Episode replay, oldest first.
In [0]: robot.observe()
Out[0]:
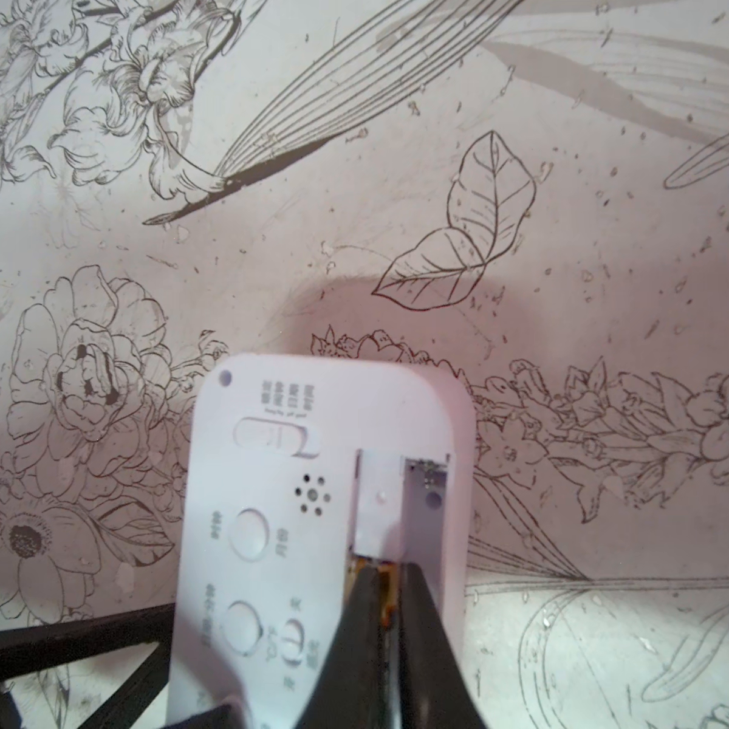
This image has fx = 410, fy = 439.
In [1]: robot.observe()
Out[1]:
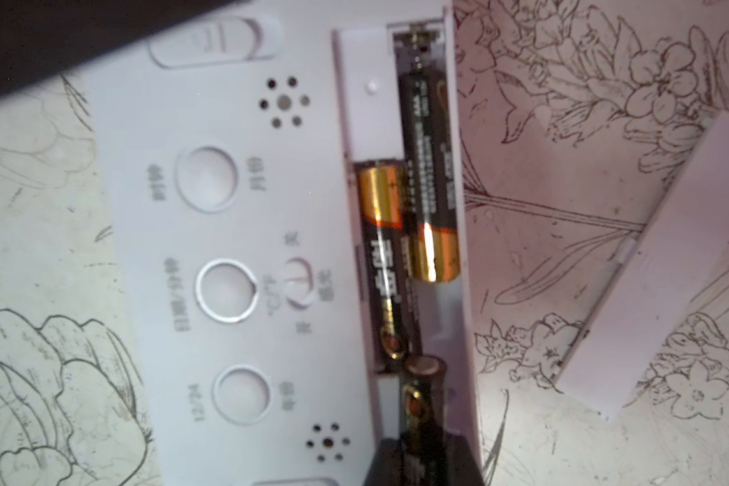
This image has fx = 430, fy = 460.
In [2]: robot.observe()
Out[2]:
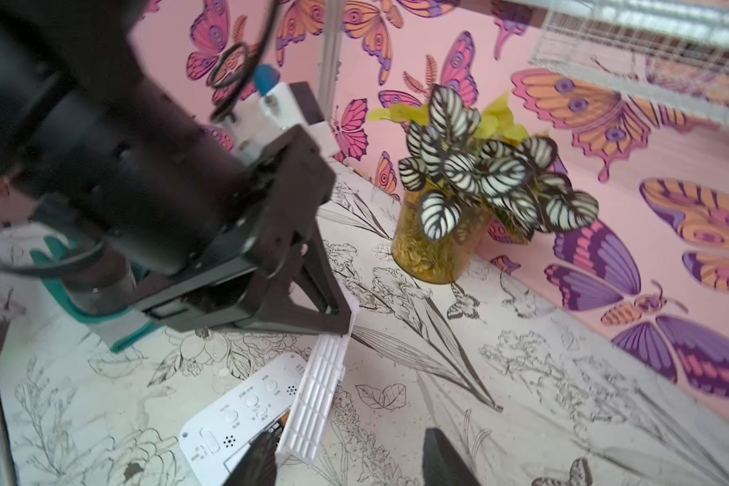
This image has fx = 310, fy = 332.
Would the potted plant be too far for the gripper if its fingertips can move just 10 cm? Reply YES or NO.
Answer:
YES.
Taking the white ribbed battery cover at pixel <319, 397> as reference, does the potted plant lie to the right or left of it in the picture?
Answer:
Right.
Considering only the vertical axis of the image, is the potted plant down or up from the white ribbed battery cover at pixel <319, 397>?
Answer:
Up.
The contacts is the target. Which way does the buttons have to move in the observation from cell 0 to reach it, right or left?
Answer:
Right.
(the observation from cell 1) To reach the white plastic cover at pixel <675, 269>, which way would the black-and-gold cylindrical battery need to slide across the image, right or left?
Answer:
Right.
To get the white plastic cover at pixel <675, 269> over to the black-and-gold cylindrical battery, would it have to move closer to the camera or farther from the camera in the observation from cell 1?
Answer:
Closer.
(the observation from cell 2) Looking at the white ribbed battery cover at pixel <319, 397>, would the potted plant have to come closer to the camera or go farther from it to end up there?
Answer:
Closer.
